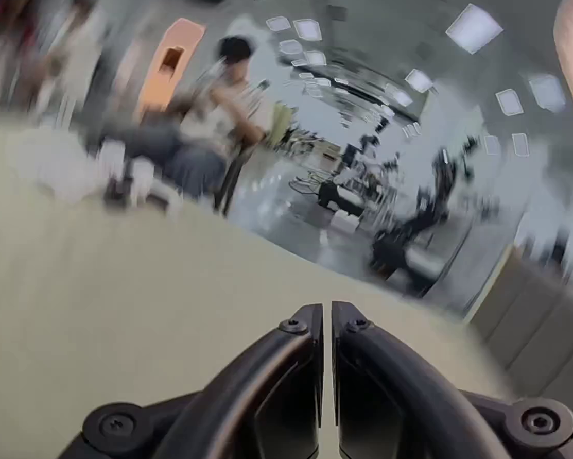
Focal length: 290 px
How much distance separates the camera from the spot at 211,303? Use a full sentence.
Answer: From the lens, the spot at 211,303 is about 57.6 centimeters away.
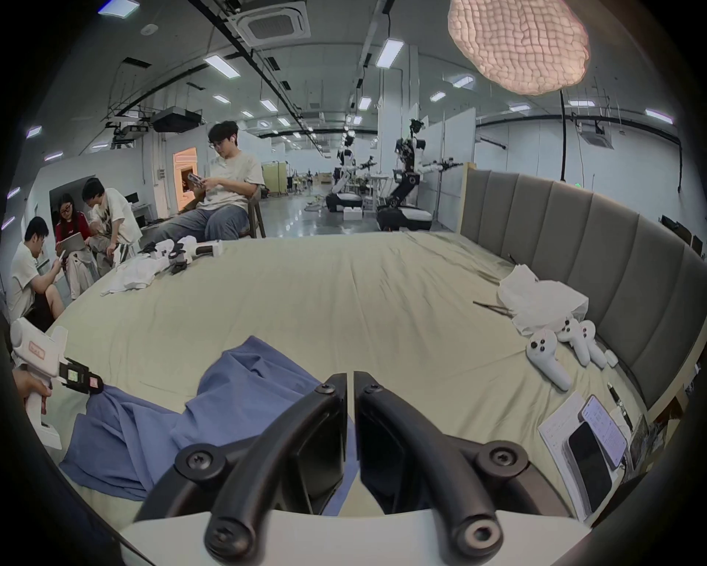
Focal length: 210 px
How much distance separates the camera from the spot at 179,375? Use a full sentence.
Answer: From the lens, the spot at 179,375 is about 24.9 centimeters away.
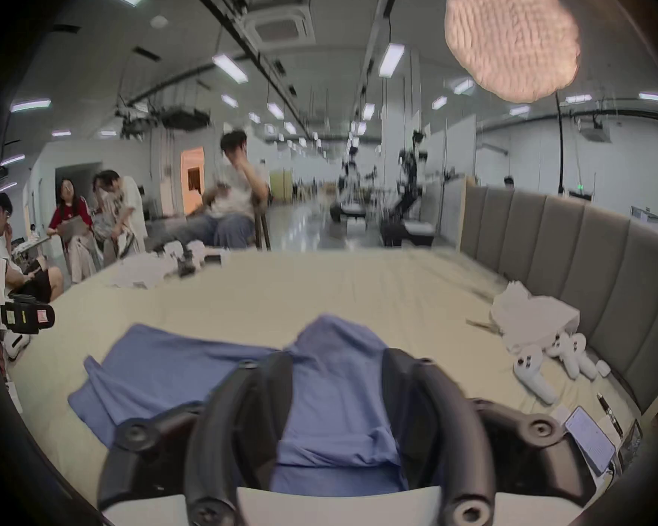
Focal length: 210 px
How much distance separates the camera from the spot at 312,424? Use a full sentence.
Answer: From the lens, the spot at 312,424 is about 25.1 centimeters away.
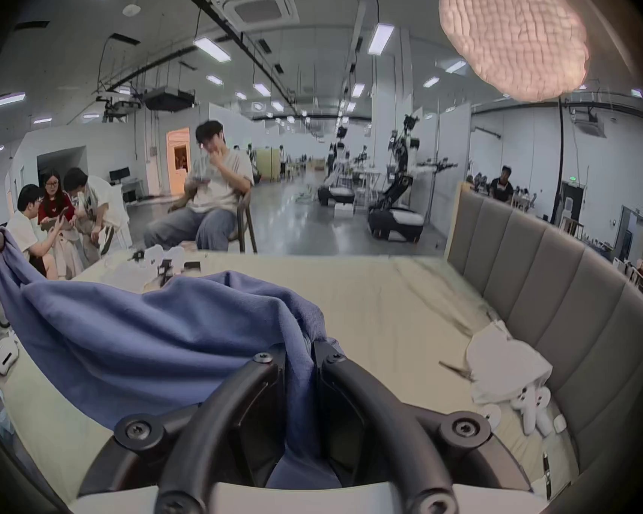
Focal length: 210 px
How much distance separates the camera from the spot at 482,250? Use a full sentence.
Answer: From the lens, the spot at 482,250 is about 68.9 centimeters away.
